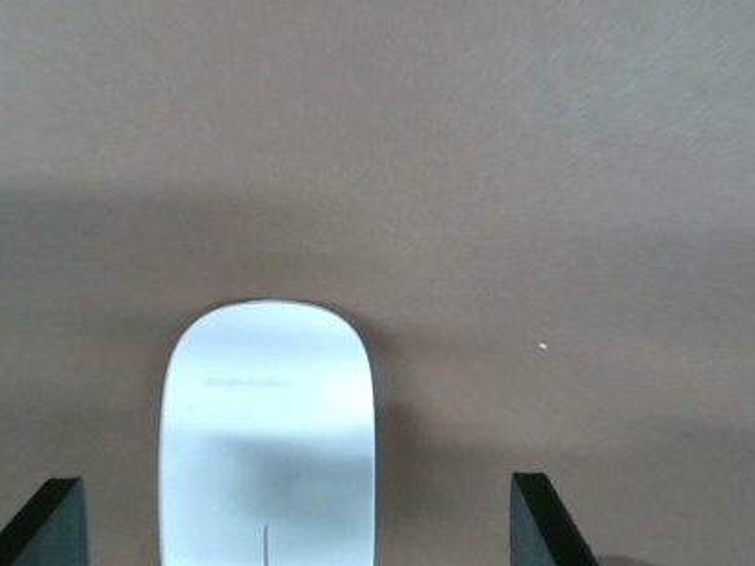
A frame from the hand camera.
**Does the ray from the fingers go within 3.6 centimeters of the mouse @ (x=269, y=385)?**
yes

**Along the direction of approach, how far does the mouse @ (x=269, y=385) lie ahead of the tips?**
about 33 millimeters

